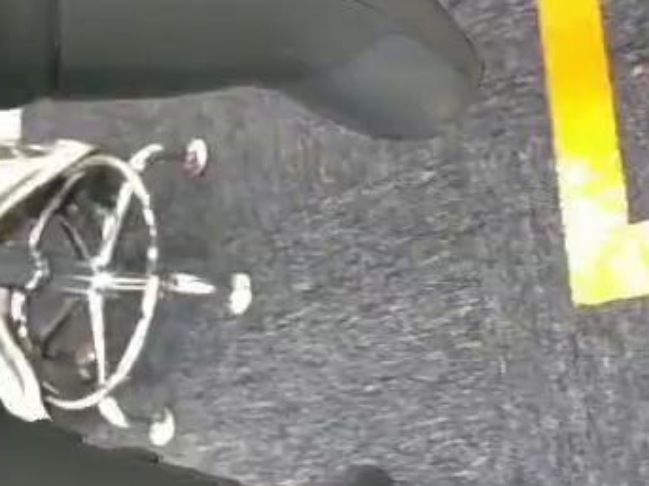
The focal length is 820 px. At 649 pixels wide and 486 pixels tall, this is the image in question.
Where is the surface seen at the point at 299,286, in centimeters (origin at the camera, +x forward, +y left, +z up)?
(96.8, 2.4, -5.1)

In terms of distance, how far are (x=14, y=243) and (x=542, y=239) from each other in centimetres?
78.6

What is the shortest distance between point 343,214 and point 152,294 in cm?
27.9

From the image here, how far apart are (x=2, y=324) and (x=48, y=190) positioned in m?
0.196

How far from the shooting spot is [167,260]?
3.814 feet

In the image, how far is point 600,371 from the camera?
2.210 feet

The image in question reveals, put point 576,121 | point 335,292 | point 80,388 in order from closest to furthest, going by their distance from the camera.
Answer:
point 576,121 < point 335,292 < point 80,388

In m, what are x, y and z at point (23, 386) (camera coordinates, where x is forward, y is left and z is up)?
(1.182, 0.397, -0.197)

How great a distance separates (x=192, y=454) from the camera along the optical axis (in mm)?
1068

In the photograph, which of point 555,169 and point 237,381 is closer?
point 555,169

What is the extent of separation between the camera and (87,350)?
1.208 m

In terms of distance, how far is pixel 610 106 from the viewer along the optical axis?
0.706 meters

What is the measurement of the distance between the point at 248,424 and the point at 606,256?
498 millimetres

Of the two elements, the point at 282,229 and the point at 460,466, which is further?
the point at 282,229

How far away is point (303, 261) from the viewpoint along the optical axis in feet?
3.174

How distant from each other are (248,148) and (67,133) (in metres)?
0.455

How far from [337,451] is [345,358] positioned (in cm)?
10.1

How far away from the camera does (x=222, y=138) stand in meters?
1.112

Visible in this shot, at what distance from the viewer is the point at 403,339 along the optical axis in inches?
33.18

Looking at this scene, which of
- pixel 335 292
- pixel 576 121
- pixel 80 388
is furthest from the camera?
pixel 80 388

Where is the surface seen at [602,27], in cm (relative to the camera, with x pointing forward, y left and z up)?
(72.4, -25.2, 19.7)

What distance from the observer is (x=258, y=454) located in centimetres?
97.7

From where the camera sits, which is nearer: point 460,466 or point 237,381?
point 460,466
